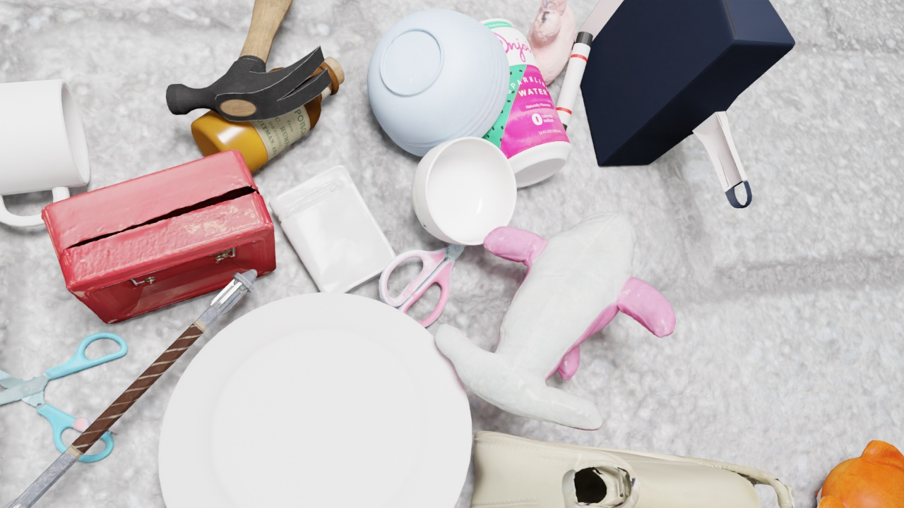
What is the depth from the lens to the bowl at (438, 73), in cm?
64.1
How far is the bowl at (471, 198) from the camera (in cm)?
63.2
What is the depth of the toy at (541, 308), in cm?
60.4
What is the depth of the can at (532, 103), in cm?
69.3
